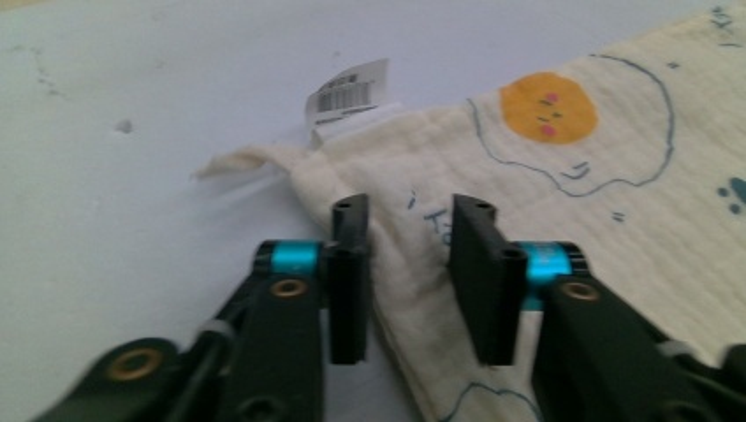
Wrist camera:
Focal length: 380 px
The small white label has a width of 12 millimetres.
